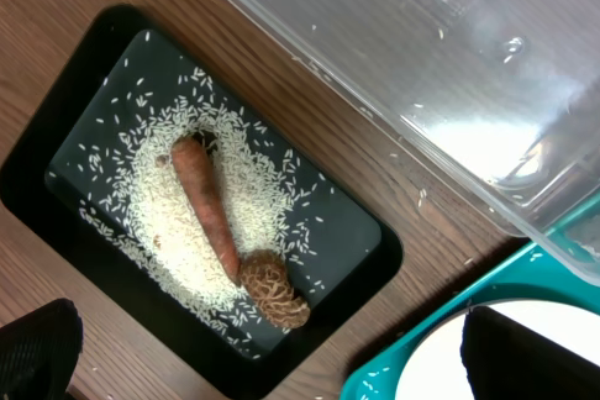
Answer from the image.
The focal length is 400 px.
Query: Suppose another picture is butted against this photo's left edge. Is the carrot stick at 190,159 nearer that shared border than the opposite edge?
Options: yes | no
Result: yes
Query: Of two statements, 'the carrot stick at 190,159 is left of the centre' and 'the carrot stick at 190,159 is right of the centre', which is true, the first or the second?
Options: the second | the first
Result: the first
